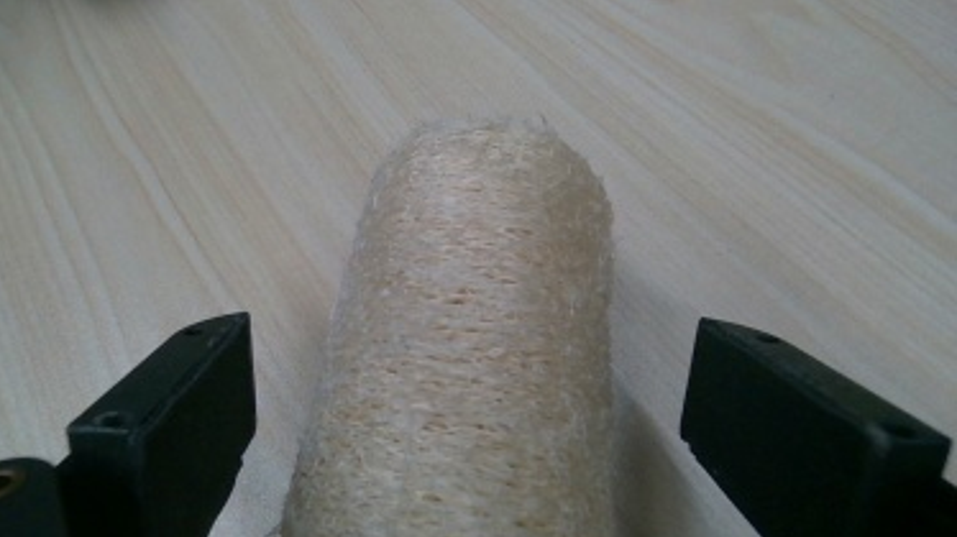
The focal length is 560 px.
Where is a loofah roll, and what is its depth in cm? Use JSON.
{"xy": [446, 512], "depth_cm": 6.4}
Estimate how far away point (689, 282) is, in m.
0.124
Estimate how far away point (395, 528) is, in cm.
6.4
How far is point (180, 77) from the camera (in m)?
0.169
